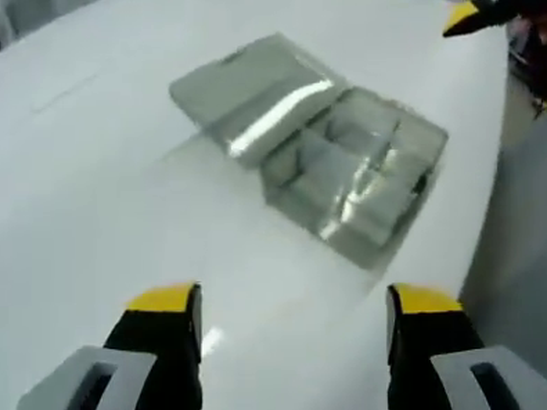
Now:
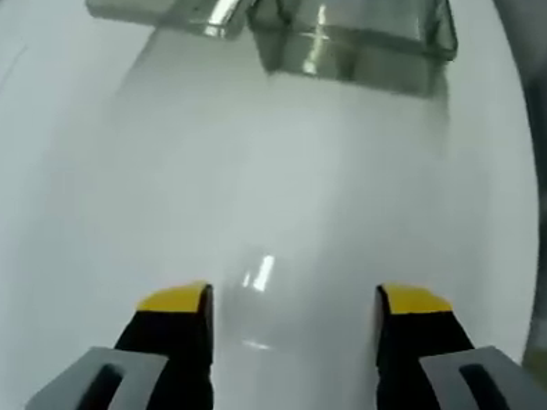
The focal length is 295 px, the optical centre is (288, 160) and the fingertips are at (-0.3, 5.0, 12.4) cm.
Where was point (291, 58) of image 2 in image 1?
[284, 206]
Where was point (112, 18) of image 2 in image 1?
[178, 105]
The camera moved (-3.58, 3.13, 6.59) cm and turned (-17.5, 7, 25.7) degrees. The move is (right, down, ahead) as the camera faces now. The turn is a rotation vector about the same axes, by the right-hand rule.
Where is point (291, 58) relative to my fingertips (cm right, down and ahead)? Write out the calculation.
In image 1: (284, 206)
Lens distortion: small
With the camera's turn undone = (284, 206) rotated by (17.5, -7, -25.7) degrees = (249, 123)
Disparity in y = 123 - 58 = 65 px
Pixels from centre = 123 - 160 = -37 px
Depth = (focal length * move down - pixels from centre * move ahead) / disparity = (295 * 3.13 - (-37) * 6.59) / 65 = (923.35 - (-243.83)) / 65 = 1167.18 / 65 = 18.0 cm
Right of the camera ~ 0.2 cm
Down from the camera ~ -6.5 cm
Offset = (right, down, depth) - fingertips = (0.2, -6.5, 18.0) - (-0.3, 5.0, 12.4) = (0.5, -11.5, 5.6) cm
Between the fingers? no
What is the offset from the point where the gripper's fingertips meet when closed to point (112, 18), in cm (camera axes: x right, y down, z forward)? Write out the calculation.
In image 1: (178, 105)
Lens distortion: too large to triangulate
Estimated depth ~ 15.1 cm
Right of the camera ~ -11.5 cm
Down from the camera ~ -9.3 cm
Offset = (right, down, depth) - fingertips = (-11.5, -9.3, 15.1) - (-0.3, 5.0, 12.4) = (-11.2, -14.3, 2.7) cm
Between the fingers? no
